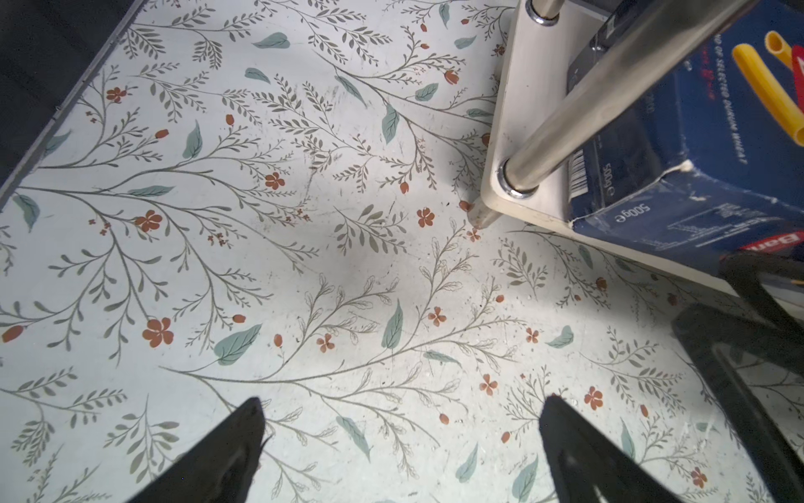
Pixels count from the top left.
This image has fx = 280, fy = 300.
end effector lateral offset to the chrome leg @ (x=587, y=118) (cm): 8.4 to the right
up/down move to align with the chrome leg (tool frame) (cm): 8.1 up
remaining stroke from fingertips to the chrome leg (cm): 7.7
